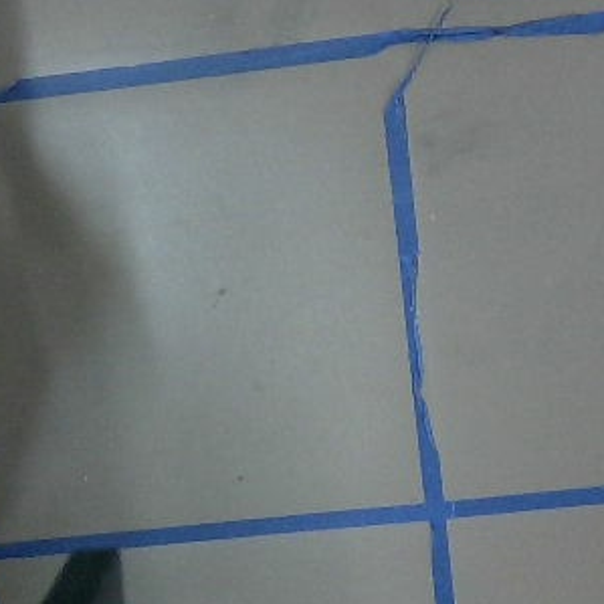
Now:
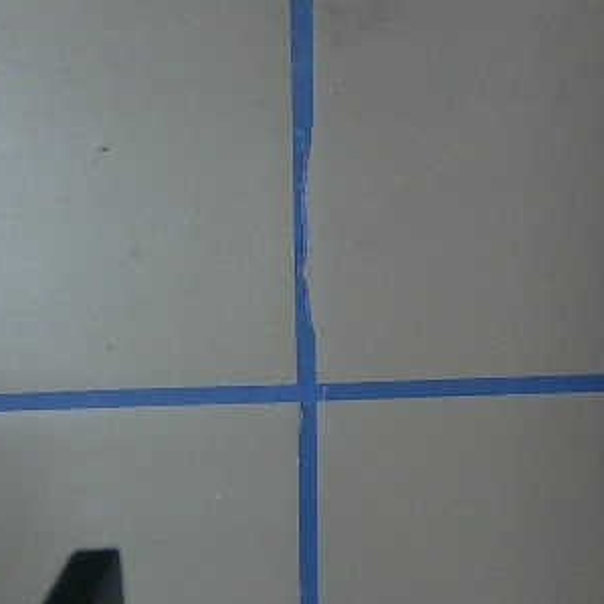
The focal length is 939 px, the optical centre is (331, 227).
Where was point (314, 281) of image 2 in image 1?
[433, 402]
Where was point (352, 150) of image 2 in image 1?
[459, 272]
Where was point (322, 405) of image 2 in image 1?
[452, 522]
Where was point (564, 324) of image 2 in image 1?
out of view
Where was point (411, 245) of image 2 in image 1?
[526, 359]
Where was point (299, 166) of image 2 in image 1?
[409, 292]
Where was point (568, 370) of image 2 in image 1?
out of view
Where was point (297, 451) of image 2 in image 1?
[431, 570]
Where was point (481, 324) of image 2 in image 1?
out of view
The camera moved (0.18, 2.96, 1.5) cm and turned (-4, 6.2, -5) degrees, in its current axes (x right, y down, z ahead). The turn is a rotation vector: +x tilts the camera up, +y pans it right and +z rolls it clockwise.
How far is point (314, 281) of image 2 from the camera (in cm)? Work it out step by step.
Same point in image 1: (433, 402)
Lens distortion: small
Without the rotation = (433, 402) rotated by (4, -6.2, 5) degrees = (318, 338)
Shift in y = 338 − 281 = 57 px
Pixels from centre = 338 − 227 = 111 px
Depth = (focal length × move down − pixels from centre × move ahead) / shift = (939 × 2.96 − 111 × 1.5) / 57 = (2779.44 − 166.5) / 57 = 2612.94 / 57 = 45.8 cm
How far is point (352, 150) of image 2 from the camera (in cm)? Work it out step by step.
Same point in image 1: (459, 272)
Lens distortion: small
Without the rotation = (459, 272) rotated by (4, -6.2, 5) degrees = (355, 213)
Shift in y = 213 − 150 = 63 px
Pixels from centre = 213 − 227 = -14 px
Depth = (focal length × move down − pixels from centre × move ahead) / shift = (939 × 2.96 − (-14) × 1.5) / 63 = (2779.44 − (-21)) / 63 = 2800.44 / 63 = 44.5 cm
